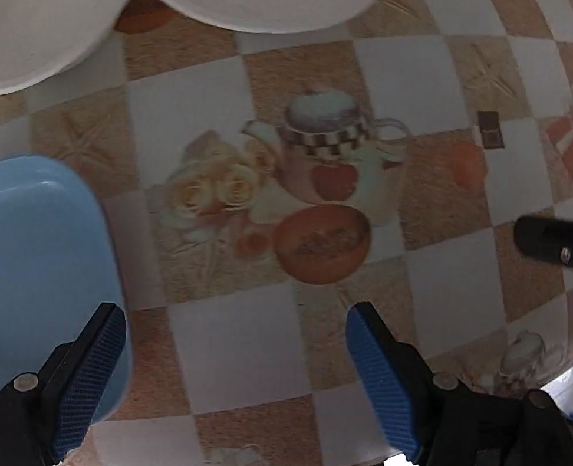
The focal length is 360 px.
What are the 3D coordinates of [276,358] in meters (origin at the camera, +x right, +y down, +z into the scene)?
(-0.004, 0.069, 0.192)

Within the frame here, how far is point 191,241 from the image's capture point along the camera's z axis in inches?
7.32

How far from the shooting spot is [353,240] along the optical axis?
197 millimetres

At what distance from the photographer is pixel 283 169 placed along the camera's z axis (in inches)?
7.54

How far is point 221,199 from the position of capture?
188 mm

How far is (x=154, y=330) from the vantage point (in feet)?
0.60

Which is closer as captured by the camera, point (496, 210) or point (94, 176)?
point (94, 176)

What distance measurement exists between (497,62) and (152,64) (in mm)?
233

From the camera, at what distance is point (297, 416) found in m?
0.19

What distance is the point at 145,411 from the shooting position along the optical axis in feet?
0.59

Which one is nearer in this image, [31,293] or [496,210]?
[31,293]

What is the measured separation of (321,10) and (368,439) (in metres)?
0.24

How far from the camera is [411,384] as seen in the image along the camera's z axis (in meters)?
0.08

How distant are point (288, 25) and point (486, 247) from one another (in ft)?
0.57

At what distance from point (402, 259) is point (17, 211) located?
222 mm

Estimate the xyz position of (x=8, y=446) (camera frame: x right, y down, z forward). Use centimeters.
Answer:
(-5.0, 4.2, 4.5)
